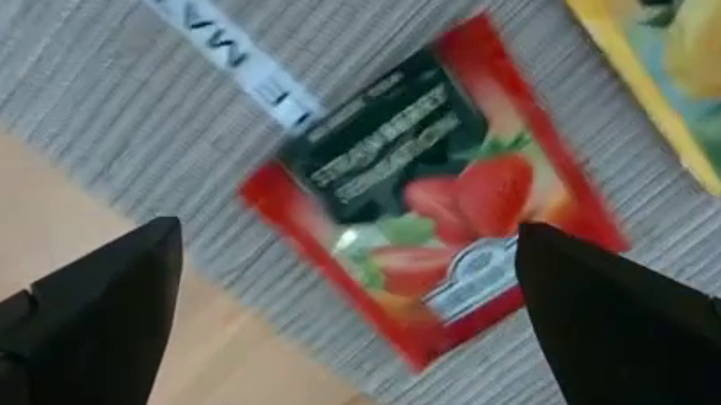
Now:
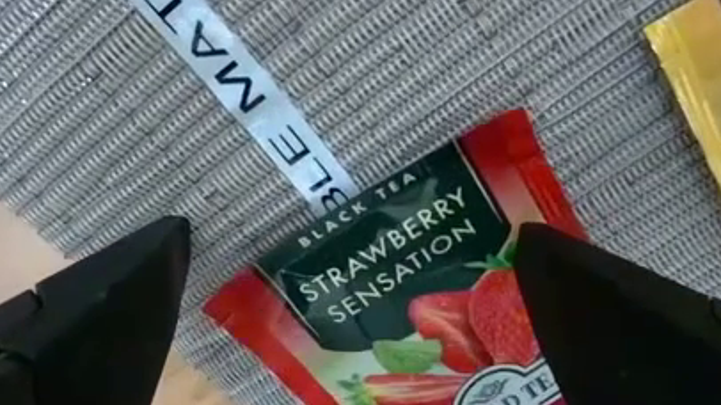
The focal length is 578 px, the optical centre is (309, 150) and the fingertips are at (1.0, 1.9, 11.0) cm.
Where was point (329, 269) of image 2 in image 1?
[335, 158]
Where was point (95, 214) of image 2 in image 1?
[128, 169]
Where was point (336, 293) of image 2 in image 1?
[341, 178]
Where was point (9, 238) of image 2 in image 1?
[66, 198]
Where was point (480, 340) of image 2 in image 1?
[468, 218]
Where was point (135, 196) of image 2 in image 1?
[156, 151]
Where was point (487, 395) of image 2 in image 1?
[476, 265]
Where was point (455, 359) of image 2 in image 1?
[447, 234]
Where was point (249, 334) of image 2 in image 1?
[272, 216]
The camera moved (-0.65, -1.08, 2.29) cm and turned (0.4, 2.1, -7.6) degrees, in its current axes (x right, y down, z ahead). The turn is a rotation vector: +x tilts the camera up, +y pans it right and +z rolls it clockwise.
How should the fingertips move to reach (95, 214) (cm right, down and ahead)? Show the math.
In image 1: (128, 169)
Lens distortion: small
Corrected for the turn = (128, 169) rotated by (-0.4, -2.1, 7.6) degrees = (103, 147)
Parallax in y = 147 - 214 = -67 px
Pixels from centre = 147 - 150 = -3 px
Depth = (focal length · move down - pixels from centre · move ahead) / parallax = (578 · (-1.08) - (-3) · 2.29) / (-67) = (-624.24 - (-6.87)) / (-67) = -617.37 / (-67) = 9.2 cm
Right of the camera = (x - centre x) · depth / focal length = (95 - 309) · 9.2 / 578 = -3.4 cm
Down from the camera = (y - centre y) · depth / focal length = (214 - 150) · 9.2 / 578 = 1.0 cm
From the fingertips = (right, down, depth) - fingertips = (-3.4, 1.0, 9.2) - (1.0, 1.9, 11.0) = (-4.4, -0.9, -1.8) cm
Is that point where the fingertips would close? maybe
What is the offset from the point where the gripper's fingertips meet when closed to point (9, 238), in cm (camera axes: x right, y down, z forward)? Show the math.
In image 1: (66, 198)
Lens distortion: small
Corrected for the turn = (66, 198) rotated by (-0.4, -2.1, 7.6) degrees = (36, 168)
Parallax in y = 168 - 238 = -70 px
Pixels from centre = 168 - 150 = 18 px
Depth = (focal length · move down - pixels from centre · move ahead) / parallax = (578 · (-1.08) - 18 · 2.29) / (-70) = (-624.24 - 41.22) / (-70) = -665.46 / (-70) = 9.5 cm
Right of the camera = (x - centre x) · depth / focal length = (9 - 309) · 9.5 / 578 = -4.9 cm
Down from the camera = (y - centre y) · depth / focal length = (238 - 150) · 9.5 / 578 = 1.4 cm
From the fingertips = (right, down, depth) - fingertips = (-4.9, 1.4, 9.5) - (1.0, 1.9, 11.0) = (-5.9, -0.5, -1.5) cm
Is that point where the fingertips would close? no
